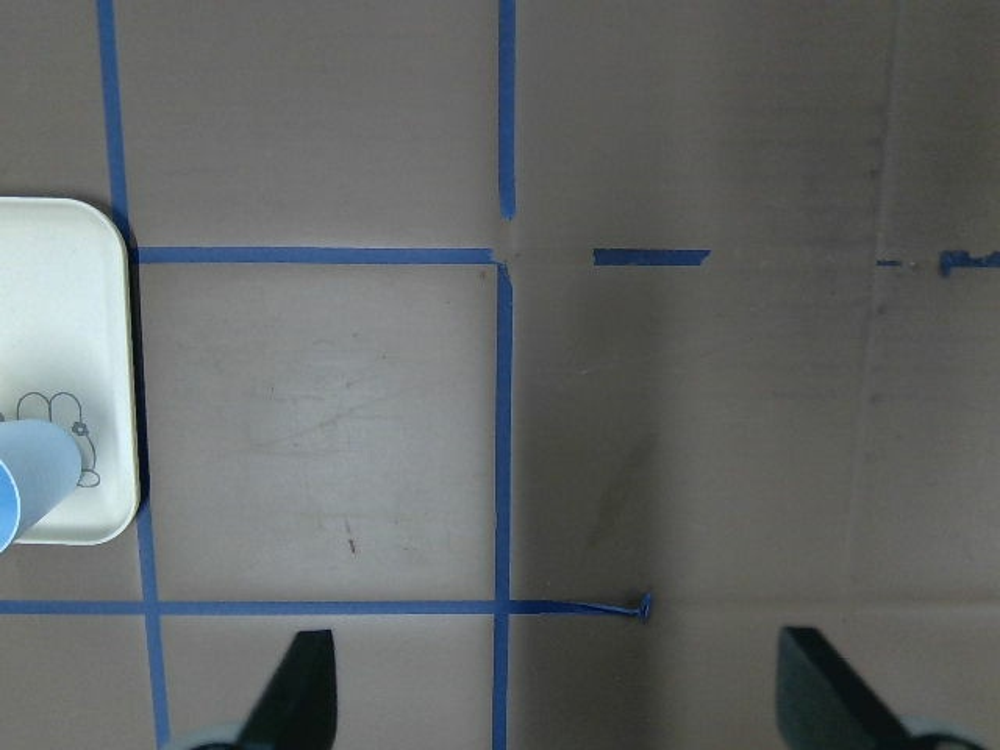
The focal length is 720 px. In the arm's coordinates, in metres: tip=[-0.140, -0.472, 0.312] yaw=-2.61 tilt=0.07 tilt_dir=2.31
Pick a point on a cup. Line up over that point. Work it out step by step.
Cup: at (39, 453)
Where the gripper would land: (516, 383)
Error right in the image ≈ -0.288 m
Error up in the image ≈ -0.032 m
Image right, in the arm's axes = (cos(yaw), sin(yaw)) = (cos(-2.61), sin(-2.61)) = (-0.862, -0.507)
Image up, in the arm's axes = (-sin(yaw), cos(yaw)) = (0.507, -0.862)
Move = error right · image right + error up · image up = -0.288 · (-0.862, -0.507) + (-0.032) · (0.507, -0.862) = (0.232, 0.174) m
Target = tip + move = (-0.140, -0.472) + (0.232, 0.174) = (0.092, -0.298) m
Distance to move = √(0.232² + 0.174²) = 0.290 m
Lined up already (within 0.02 m)? 0.290 ≥ 0.02, so no
